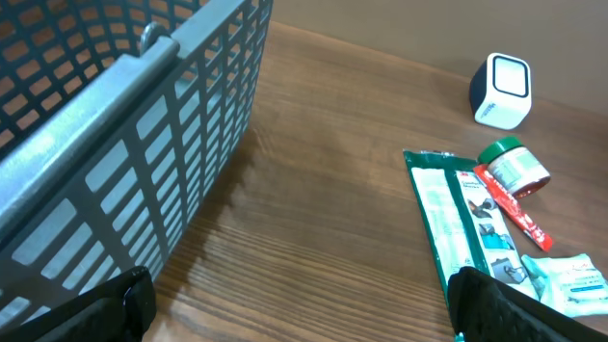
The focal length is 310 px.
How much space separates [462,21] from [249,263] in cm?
60.8

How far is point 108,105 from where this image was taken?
4.94 inches

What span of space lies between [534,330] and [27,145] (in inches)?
6.21

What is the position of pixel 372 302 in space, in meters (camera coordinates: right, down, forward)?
(0.081, 0.155, 0.366)

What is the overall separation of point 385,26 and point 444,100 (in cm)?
19.9

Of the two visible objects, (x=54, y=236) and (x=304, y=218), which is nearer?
(x=54, y=236)

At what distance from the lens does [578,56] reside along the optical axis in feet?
2.019

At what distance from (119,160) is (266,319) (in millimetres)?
242

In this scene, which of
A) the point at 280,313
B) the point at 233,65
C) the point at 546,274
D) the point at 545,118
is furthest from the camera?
the point at 545,118

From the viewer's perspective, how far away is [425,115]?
58.9cm

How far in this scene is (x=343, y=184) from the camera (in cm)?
46.0

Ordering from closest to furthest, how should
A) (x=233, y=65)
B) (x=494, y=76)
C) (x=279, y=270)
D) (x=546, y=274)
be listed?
(x=233, y=65) → (x=279, y=270) → (x=546, y=274) → (x=494, y=76)

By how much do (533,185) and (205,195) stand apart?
0.475 m

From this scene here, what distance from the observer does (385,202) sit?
45.3 cm

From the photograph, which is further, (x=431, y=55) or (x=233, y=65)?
(x=431, y=55)

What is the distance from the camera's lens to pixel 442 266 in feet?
1.305

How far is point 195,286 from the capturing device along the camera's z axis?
1.126 feet

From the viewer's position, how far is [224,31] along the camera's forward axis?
216mm

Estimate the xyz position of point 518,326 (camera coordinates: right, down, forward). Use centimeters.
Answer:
(4.8, 3.4, 6.8)

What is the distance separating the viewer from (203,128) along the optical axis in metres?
0.259

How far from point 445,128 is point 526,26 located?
26.2cm

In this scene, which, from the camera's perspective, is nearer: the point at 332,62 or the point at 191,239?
the point at 191,239

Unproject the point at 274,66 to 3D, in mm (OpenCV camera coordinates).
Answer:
(-57, -198, 597)
